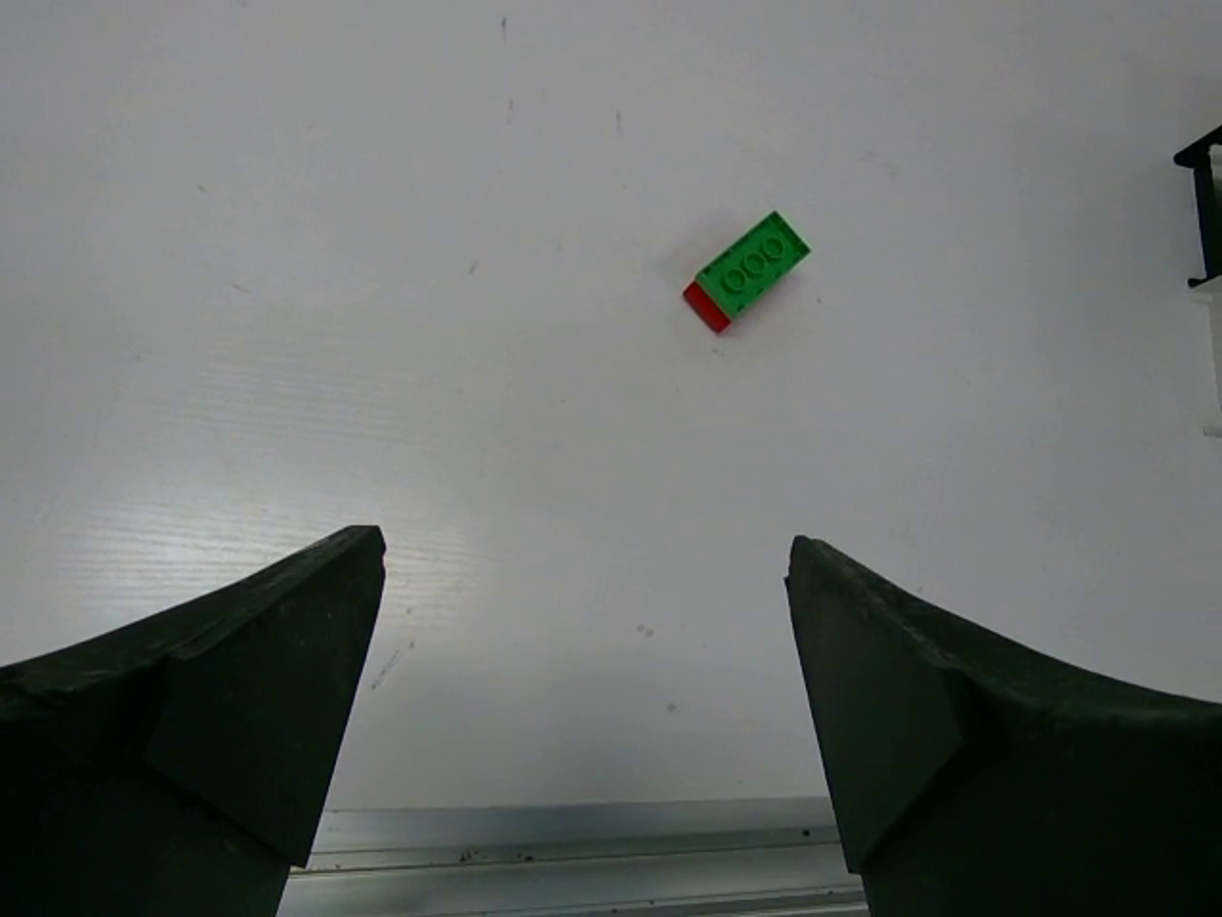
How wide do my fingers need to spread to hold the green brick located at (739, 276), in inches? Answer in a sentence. A gripper closing on the green brick located at (739, 276) needs an opening of about 1.2 in.
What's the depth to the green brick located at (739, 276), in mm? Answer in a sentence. From the viewpoint of this photo, the green brick located at (739, 276) is 408 mm away.
